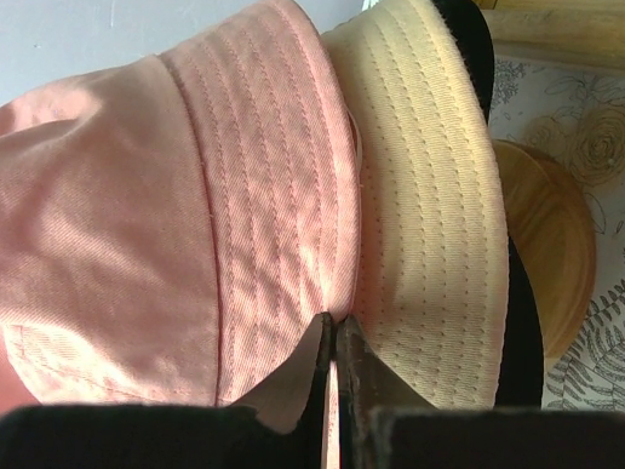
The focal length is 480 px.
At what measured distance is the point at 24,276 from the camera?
0.143 meters

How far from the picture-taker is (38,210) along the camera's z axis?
0.145 meters

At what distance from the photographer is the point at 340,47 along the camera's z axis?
0.147 meters

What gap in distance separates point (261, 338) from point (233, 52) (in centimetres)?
8.6

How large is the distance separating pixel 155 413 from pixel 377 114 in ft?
0.396

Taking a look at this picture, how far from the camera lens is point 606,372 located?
212 millimetres

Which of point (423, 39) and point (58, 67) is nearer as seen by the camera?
point (423, 39)

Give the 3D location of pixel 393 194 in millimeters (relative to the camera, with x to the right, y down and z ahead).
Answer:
(23, -11, 138)

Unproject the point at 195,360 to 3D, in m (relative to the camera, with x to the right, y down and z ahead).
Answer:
(-0.035, 0.038, 0.143)

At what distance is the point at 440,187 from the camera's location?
5.35 inches

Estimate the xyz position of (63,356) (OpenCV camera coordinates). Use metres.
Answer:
(-0.076, 0.038, 0.147)

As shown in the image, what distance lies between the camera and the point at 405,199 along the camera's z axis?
0.137 meters

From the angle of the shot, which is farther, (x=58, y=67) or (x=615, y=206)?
(x=58, y=67)

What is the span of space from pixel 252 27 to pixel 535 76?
0.201 meters

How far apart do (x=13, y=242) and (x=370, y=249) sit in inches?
4.16

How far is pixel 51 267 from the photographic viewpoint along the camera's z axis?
0.472 feet

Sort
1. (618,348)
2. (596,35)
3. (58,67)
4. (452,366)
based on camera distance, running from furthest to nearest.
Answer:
1. (58,67)
2. (618,348)
3. (596,35)
4. (452,366)

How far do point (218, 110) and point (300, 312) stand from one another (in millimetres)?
65

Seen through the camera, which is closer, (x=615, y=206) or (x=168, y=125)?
(x=168, y=125)

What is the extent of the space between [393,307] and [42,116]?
130 mm

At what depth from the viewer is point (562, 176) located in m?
0.242

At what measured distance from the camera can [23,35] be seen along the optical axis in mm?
507

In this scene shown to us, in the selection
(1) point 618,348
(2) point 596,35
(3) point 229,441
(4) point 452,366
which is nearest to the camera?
(3) point 229,441
